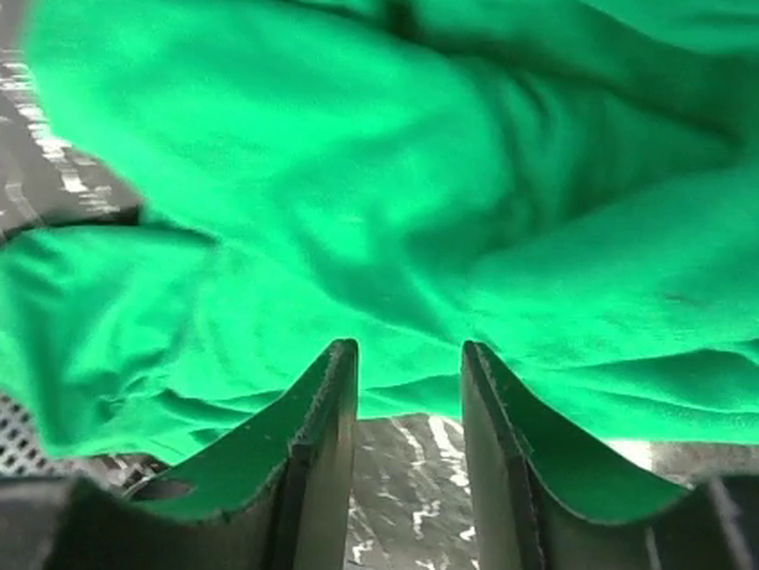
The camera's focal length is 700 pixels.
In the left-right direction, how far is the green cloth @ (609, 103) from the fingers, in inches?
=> right 1.8 inches
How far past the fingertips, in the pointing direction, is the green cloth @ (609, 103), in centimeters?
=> 4.5 centimeters
